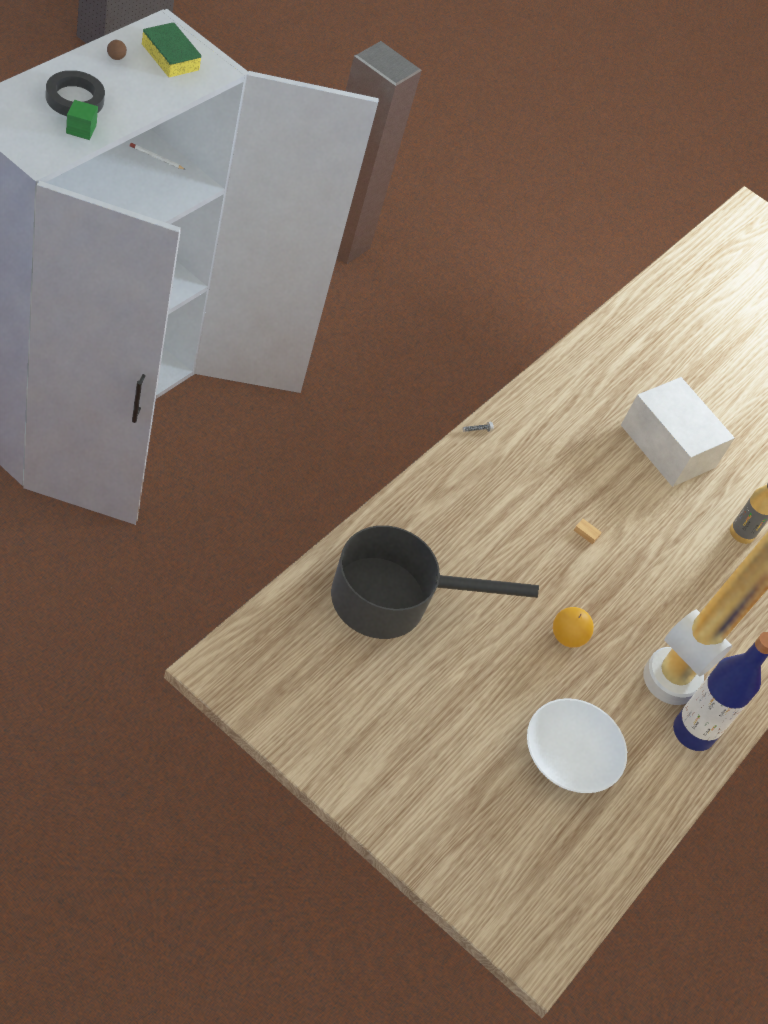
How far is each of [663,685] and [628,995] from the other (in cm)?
91.6

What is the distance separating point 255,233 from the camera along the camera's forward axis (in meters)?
3.43

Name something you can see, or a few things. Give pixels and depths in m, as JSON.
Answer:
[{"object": "bowl", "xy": [577, 745], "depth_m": 2.448}, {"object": "pot", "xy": [397, 582], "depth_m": 2.562}]

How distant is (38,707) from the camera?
3.18m

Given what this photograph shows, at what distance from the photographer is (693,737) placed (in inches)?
97.27

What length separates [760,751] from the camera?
3.52m

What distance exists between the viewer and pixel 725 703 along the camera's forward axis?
2373mm

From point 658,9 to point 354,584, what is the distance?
352.6 cm

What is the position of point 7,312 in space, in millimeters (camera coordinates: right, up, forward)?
(-789, 418, 3104)

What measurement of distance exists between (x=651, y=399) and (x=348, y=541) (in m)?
0.72

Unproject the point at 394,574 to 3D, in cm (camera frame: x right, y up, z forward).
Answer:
(1.8, -10.8, 257.1)

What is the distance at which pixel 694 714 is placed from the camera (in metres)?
2.44

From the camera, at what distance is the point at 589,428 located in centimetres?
288.2

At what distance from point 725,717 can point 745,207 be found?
1460 millimetres

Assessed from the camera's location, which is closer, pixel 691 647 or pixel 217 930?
pixel 691 647

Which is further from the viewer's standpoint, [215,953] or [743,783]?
[743,783]

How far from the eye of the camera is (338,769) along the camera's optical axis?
91.76 inches
